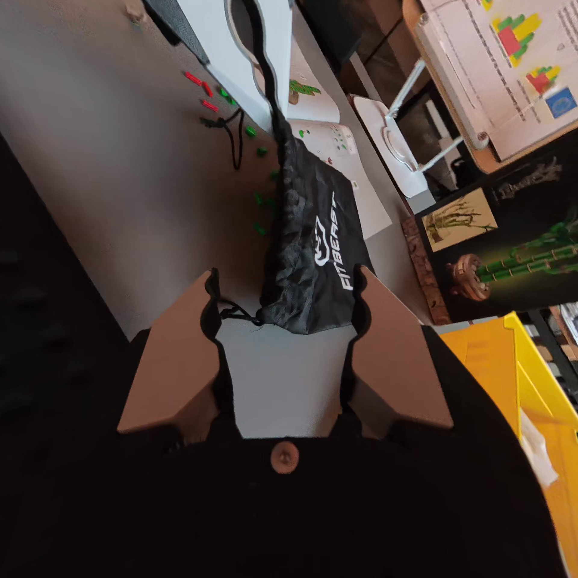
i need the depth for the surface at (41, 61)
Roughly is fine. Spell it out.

Seventeen centimetres.

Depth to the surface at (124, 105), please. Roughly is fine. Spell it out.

Twenty centimetres.

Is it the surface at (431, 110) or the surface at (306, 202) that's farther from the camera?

The surface at (431, 110).

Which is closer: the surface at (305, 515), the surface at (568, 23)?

The surface at (305, 515).

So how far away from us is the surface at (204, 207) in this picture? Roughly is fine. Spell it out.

Twenty-one centimetres.

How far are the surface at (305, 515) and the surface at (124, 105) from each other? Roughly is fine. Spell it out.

Twenty-eight centimetres.

